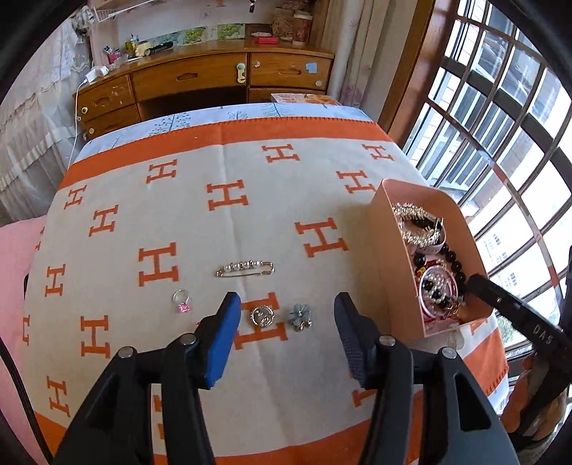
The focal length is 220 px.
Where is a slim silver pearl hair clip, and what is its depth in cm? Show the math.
Location: (233, 270)
Endpoints: (217, 270), (273, 266)
Size in pixels = sqrt((273 - 217)^2 + (270 - 266)^2) = 56 px
Real size: about 5.3 cm
Distance = focal length * real size / size in pixels = 220 * 5.3 / 56 = 20.8 cm
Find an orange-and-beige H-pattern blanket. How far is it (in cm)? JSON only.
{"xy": [143, 220], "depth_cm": 21.8}
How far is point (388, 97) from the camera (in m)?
0.623
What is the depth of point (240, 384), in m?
0.148
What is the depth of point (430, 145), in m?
0.591
